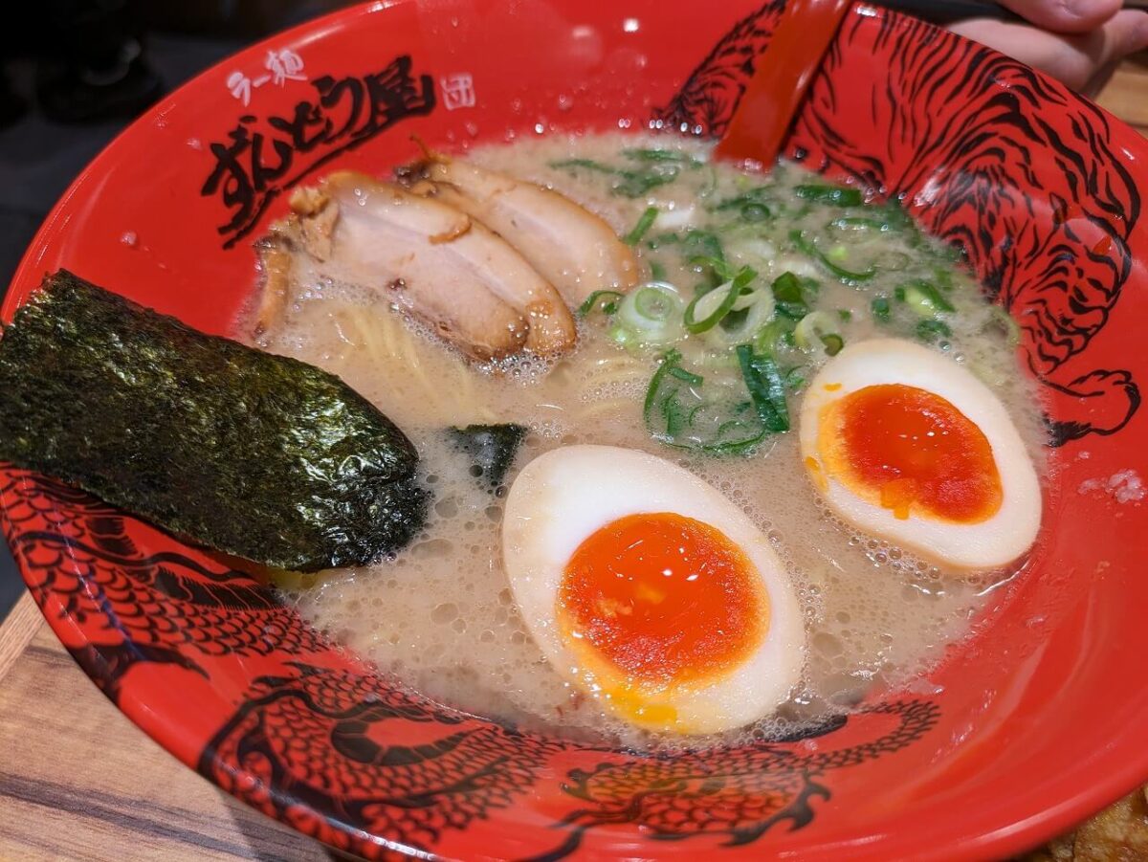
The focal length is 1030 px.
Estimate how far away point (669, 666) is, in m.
0.16
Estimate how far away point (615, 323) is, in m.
0.21
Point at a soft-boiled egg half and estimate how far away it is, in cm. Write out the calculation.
Position in the image: (650, 590)
Endpoints: (521, 473), (781, 702)
Apparent span = √((781 − 521)² + (702 − 473)²) = 346 px
True span ≈ 5.5 cm
Depth = focal length × true span / apparent span = 1030 × 5.5 / 346 = 16.4 cm
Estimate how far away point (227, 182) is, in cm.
20.7
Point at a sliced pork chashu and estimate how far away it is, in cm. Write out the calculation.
Position in the image: (426, 265)
Endpoints: (293, 201), (575, 337)
Apparent span = √((575 − 293)² + (337 − 201)²) = 313 px
True span ≈ 6.5 cm
Depth = focal length × true span / apparent span = 1030 × 6.5 / 313 = 21.4 cm
